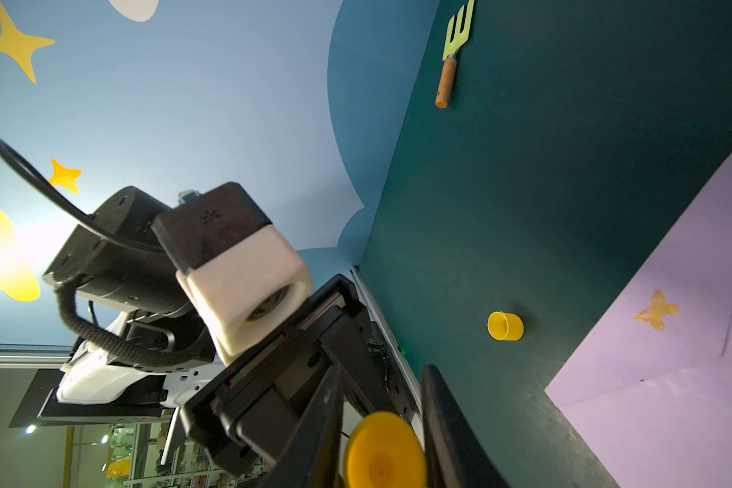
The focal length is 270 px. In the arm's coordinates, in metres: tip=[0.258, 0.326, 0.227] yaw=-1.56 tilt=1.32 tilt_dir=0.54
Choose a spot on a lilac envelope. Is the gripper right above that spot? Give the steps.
Lilac envelope: pixel (657, 388)
Where the gripper would land: (677, 394)
Gap right in the picture ≈ -0.009 m
Gap up in the picture ≈ 0.003 m
Picture right, in the arm's axes = (cos(yaw), sin(yaw)) = (cos(-1.56), sin(-1.56)) = (0.011, -1.000)
Picture up, in the arm's axes = (-sin(yaw), cos(yaw)) = (1.000, 0.011)
Move = gap right × picture right + gap up × picture up = -0.009 × (0.011, -1.000) + 0.003 × (1.000, 0.011) = (0.003, 0.009) m
Goal = tip + move = (0.258, 0.326) + (0.003, 0.009) = (0.261, 0.335) m
Distance to move = √(0.003² + 0.009²) = 0.009 m
Lined up (within 0.02 m)? 0.009 < 0.02, so yes
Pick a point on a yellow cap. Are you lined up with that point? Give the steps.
Yellow cap: pixel (383, 453)
Where the gripper would land: (677, 394)
Gap right in the picture ≈ 0.016 m, ignoring height (the point only appears left of the landing spot because of the viewpoint)
Gap up in the picture ≈ -0.015 m
Picture right, in the arm's axes = (cos(yaw), sin(yaw)) = (cos(-1.56), sin(-1.56)) = (0.011, -1.000)
Picture up, in the arm's axes = (-sin(yaw), cos(yaw)) = (1.000, 0.011)
Move = gap right × picture right + gap up × picture up = 0.016 × (0.011, -1.000) + (-0.015) × (1.000, 0.011) = (-0.015, -0.016) m
Goal = tip + move = (0.258, 0.326) + (-0.015, -0.016) = (0.243, 0.310) m
Distance to move = √((-0.015)² + (-0.016)²) = 0.022 m
Lined up (within 0.02 m)? 0.022 ≥ 0.02, so no
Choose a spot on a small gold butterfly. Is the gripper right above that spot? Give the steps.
Small gold butterfly: pixel (660, 309)
Where the gripper would land: (677, 394)
Gap right in the picture ≈ 0.013 m, ignoring height (the point only appears left of the landing spot because of the viewpoint)
Gap up in the picture ≈ 0.049 m
Picture right, in the arm's axes = (cos(yaw), sin(yaw)) = (cos(-1.56), sin(-1.56)) = (0.011, -1.000)
Picture up, in the arm's axes = (-sin(yaw), cos(yaw)) = (1.000, 0.011)
Move = gap right × picture right + gap up × picture up = 0.013 × (0.011, -1.000) + 0.049 × (1.000, 0.011) = (0.049, -0.012) m
Goal = tip + move = (0.258, 0.326) + (0.049, -0.012) = (0.307, 0.314) m
Distance to move = √(0.049² + (-0.012)²) = 0.050 m
Lined up (within 0.02 m)? 0.050 ≥ 0.02, so no
